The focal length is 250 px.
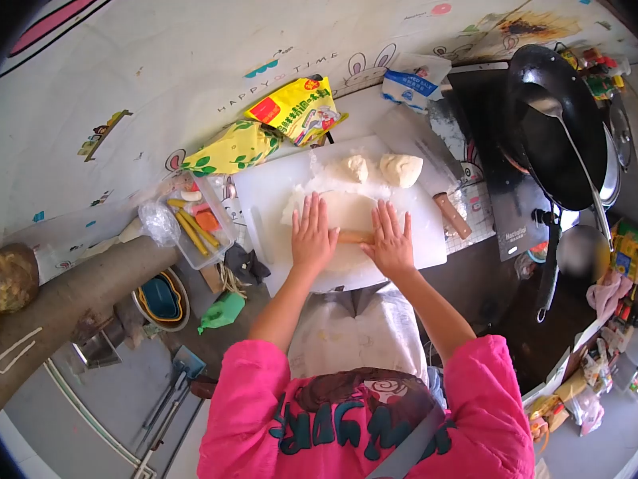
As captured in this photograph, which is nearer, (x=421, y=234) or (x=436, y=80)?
(x=436, y=80)

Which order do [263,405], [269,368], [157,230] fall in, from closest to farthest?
[263,405], [269,368], [157,230]

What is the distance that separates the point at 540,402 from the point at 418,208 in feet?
4.204

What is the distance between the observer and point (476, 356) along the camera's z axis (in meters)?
0.253

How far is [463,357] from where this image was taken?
26.5 cm

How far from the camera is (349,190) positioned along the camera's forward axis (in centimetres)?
51.0

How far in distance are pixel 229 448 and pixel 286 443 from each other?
2.77 inches

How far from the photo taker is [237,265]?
1.867 ft

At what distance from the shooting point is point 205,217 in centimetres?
54.0

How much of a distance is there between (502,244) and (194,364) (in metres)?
1.903

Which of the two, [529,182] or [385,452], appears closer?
[385,452]

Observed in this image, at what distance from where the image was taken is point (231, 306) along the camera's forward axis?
118.3 centimetres

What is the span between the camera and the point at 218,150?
1.185ft

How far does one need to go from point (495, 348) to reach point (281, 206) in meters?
0.488

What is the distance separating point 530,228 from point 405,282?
0.354 metres

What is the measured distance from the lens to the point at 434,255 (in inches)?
20.49

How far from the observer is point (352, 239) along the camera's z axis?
508mm

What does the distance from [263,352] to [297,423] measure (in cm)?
10.8

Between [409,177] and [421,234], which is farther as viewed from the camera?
[421,234]

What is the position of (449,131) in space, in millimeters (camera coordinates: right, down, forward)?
(293, -251, 464)

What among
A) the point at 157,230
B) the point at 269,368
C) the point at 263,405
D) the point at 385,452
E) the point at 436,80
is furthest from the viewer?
the point at 157,230

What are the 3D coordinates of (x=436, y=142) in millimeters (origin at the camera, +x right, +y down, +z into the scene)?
(256, -217, 470)

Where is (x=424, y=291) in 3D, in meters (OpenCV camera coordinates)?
(0.186, 0.090, 0.400)
